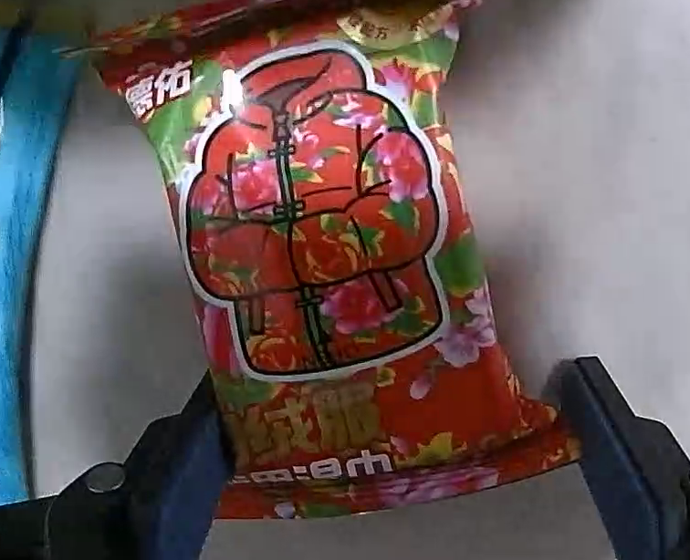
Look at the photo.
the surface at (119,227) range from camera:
115 mm
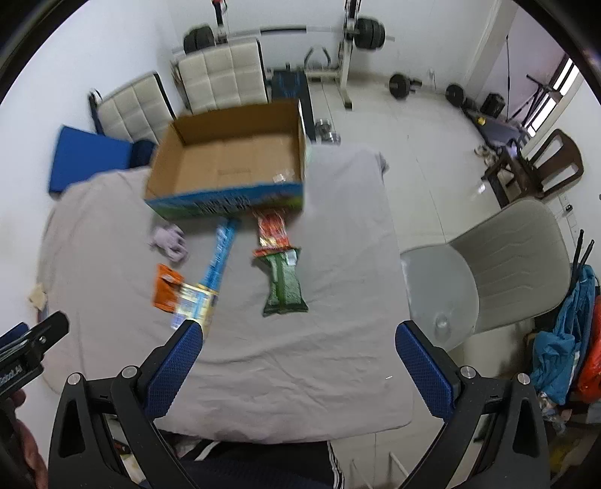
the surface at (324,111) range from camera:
1575 mm
